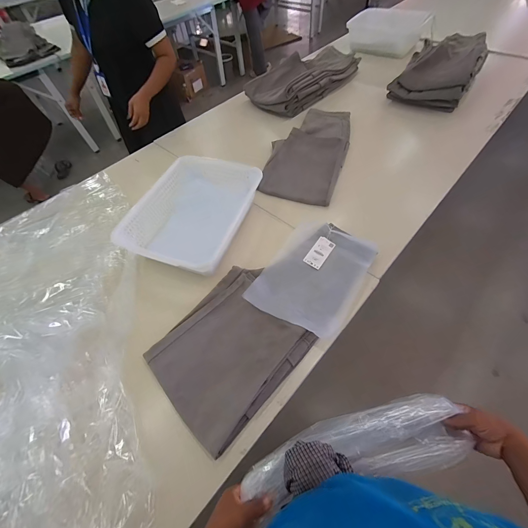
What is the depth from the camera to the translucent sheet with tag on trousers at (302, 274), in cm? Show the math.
Opposite edges: (334, 226), (286, 321)
Real span across the line of sight: about 31.5 cm
Span in the image = sqrt((334 - 286)^2 + (321 - 226)^2) = 106 px
Focal length: about 260 px
Distance from the camera = focal length * real span / span in the image = 260 * 31.5 / 106 = 77.3 cm
